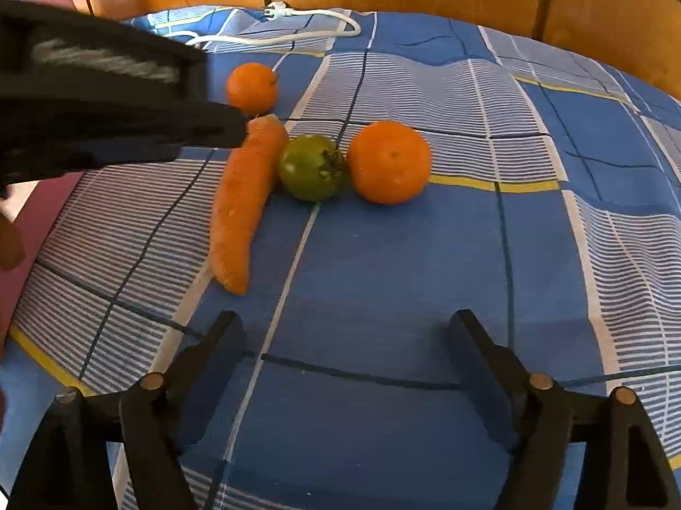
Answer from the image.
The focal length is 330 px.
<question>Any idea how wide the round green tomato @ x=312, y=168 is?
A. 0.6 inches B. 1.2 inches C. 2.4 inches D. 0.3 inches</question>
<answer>B</answer>
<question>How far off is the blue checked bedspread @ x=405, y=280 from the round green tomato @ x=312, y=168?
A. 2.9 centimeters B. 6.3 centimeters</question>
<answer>B</answer>
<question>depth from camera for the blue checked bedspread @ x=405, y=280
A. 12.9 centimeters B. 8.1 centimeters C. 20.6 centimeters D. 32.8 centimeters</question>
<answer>A</answer>
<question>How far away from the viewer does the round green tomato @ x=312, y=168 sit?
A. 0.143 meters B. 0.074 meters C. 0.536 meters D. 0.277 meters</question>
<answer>A</answer>
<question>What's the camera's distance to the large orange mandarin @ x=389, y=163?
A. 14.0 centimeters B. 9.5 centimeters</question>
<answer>A</answer>
